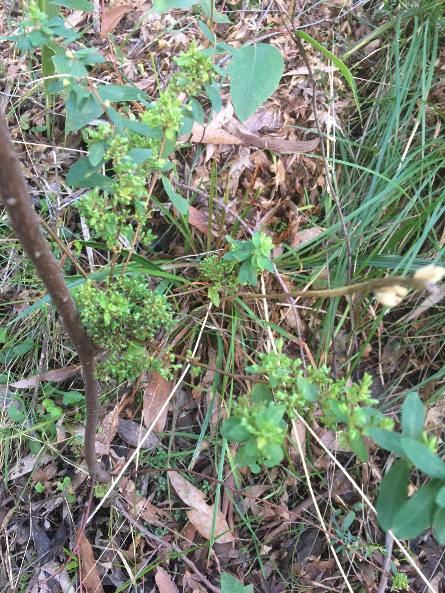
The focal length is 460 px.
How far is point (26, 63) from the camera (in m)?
0.613
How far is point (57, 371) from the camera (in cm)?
55.7
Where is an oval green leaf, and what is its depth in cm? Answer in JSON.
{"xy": [254, 77], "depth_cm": 44.0}
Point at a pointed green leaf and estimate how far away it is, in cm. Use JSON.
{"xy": [337, 64], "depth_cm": 46.5}
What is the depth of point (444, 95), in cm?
62.6
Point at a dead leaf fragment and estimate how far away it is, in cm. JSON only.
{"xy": [200, 509], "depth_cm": 55.0}
